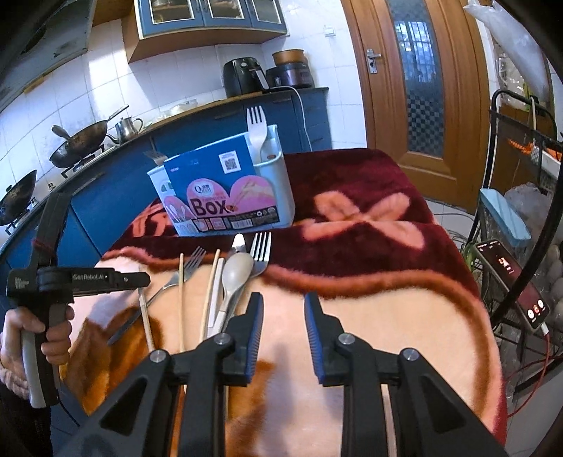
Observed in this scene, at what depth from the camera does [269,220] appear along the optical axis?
0.883 ft

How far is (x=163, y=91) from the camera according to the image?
91.9 centimetres

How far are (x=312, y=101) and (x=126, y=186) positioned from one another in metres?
1.227

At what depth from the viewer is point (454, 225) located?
3.325ft

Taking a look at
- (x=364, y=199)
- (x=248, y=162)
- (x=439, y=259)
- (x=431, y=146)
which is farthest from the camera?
(x=431, y=146)

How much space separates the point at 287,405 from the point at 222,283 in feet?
0.440

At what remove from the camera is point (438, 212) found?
1.138 meters

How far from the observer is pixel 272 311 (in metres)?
0.176

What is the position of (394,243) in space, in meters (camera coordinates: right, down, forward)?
(0.119, -0.001, 0.205)

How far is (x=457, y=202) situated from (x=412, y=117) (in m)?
0.646

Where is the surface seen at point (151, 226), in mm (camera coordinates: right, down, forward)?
(-268, -35, 384)

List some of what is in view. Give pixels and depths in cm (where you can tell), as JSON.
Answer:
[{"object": "blanket-covered table", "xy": [386, 316], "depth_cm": 14.8}, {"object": "phone", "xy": [527, 302]}, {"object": "grey spoon", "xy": [239, 271], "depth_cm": 20.2}, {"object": "light-blue utensil box", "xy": [225, 197], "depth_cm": 24.4}, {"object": "wooden door", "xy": [415, 88], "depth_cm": 86.8}, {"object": "white plastic fork", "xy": [257, 130], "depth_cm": 25.3}]

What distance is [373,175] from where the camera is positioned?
340mm

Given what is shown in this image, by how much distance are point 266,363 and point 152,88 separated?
1.453m

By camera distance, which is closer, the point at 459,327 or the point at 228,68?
the point at 459,327

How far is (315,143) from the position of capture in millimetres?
1367

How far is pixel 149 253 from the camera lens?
0.291m

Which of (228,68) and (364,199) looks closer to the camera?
(364,199)
